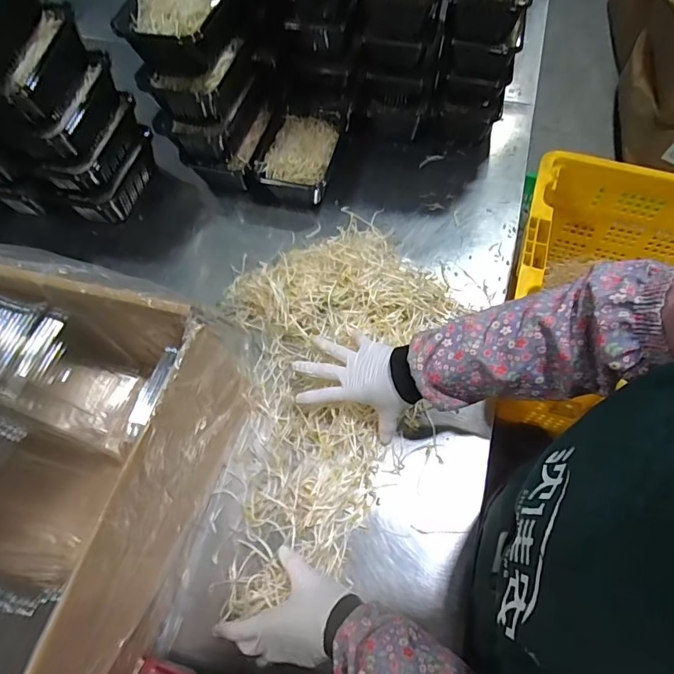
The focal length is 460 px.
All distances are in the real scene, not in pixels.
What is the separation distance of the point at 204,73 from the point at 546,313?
548mm

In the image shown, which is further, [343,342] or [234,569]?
[343,342]

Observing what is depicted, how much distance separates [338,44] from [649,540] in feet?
2.524

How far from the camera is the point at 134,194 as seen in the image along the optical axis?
819 millimetres

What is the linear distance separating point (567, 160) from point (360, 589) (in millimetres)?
695

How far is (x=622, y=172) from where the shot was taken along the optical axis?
0.686 meters

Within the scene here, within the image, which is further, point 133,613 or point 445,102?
point 445,102

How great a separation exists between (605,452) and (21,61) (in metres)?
0.770

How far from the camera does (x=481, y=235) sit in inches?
29.25

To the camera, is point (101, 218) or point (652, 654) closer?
point (652, 654)

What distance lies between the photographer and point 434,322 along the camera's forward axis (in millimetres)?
672

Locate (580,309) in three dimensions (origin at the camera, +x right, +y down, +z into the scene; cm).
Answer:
(21.7, -2.4, 38.6)

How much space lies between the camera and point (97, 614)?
421 mm

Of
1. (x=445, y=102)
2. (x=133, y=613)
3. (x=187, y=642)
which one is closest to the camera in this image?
(x=133, y=613)

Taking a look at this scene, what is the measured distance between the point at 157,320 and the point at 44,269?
0.137 meters

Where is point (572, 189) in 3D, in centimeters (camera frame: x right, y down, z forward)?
(40.5, -25.2, 74.9)

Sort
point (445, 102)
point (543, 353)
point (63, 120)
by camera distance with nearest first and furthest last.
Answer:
point (543, 353)
point (63, 120)
point (445, 102)

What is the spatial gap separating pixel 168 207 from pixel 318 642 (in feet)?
2.299

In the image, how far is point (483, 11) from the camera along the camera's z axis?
0.625 meters

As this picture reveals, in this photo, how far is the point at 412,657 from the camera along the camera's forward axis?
37.3 centimetres

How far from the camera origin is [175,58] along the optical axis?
0.623m

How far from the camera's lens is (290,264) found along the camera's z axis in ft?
2.272

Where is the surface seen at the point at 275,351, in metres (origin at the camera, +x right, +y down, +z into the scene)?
(-0.083, 0.021, 0.675)
